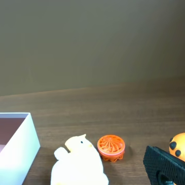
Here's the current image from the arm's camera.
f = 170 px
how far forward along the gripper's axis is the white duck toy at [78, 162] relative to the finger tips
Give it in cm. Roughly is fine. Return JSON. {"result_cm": 11}
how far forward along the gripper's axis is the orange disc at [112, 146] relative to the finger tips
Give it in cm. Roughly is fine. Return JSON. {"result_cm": 17}
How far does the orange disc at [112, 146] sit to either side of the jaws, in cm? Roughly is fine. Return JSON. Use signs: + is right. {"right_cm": 8}
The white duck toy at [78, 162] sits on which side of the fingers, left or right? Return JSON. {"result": "right"}
